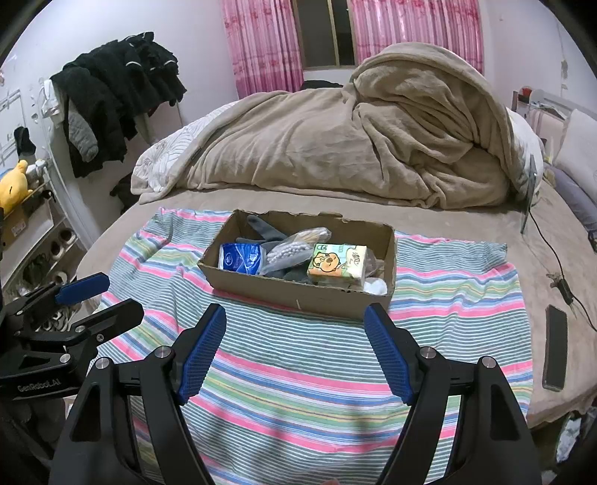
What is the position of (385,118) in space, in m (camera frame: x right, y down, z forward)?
(0.208, -0.291, 0.444)

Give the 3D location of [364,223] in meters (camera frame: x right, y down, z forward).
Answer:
(0.100, -0.030, 0.318)

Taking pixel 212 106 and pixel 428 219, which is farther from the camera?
pixel 212 106

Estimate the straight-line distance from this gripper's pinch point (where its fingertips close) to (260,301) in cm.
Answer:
20.0

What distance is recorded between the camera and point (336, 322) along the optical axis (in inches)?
10.89

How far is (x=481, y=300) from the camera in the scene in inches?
10.09

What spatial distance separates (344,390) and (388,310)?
4.64 inches

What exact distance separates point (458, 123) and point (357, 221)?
373 mm

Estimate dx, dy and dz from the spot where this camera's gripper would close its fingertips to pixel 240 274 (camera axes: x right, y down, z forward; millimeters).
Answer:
(-67, 0, 143)

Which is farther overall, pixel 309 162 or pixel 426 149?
pixel 309 162

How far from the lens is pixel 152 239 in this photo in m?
0.444

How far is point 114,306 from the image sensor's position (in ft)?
0.355

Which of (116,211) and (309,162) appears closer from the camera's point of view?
(309,162)

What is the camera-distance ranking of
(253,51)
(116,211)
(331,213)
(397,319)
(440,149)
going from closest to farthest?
(397,319) < (331,213) < (440,149) < (116,211) < (253,51)

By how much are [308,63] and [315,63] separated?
0.319 ft

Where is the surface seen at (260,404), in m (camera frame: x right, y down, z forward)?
(-0.042, 0.198, 0.232)

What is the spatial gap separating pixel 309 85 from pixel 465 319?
153.0 cm

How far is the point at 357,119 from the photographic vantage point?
0.513 metres

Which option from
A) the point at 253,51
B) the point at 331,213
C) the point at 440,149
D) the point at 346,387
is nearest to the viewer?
the point at 346,387

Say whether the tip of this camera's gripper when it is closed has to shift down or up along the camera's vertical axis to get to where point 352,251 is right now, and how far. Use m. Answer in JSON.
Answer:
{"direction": "up", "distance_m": 0.028}

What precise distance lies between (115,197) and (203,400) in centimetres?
192.4

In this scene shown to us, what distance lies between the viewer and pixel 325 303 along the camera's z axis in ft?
0.869

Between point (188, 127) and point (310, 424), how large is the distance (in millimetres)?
914

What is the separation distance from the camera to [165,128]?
1.556m

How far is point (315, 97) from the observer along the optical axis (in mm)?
658

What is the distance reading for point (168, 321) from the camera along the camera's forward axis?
0.281 m

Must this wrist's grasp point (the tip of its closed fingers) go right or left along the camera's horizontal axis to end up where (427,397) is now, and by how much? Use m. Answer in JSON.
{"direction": "right", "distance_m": 0.041}
